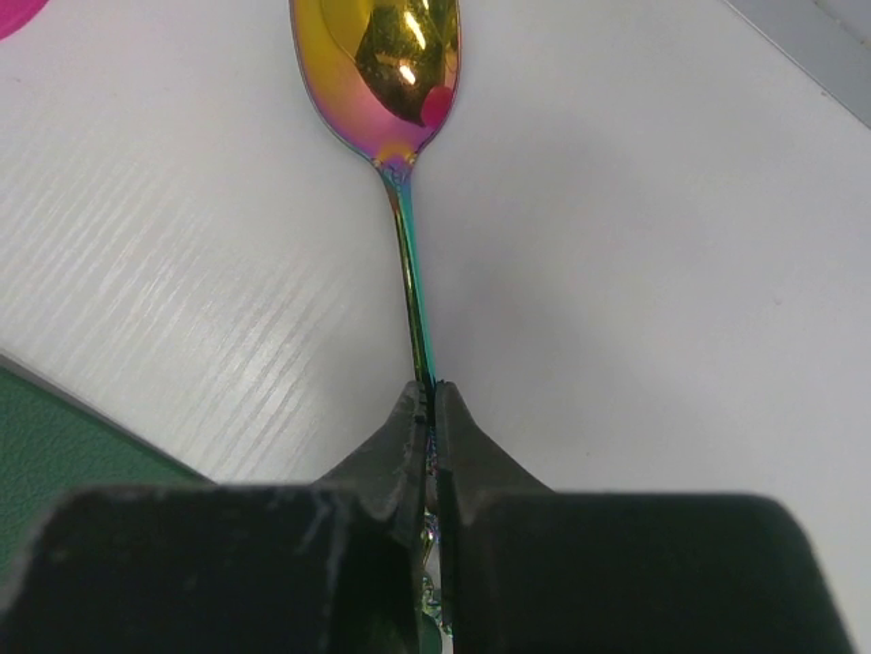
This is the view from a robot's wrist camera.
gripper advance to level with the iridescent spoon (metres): 0.05
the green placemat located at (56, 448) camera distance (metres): 0.14
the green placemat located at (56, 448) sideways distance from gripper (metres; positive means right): -0.10
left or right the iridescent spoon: left
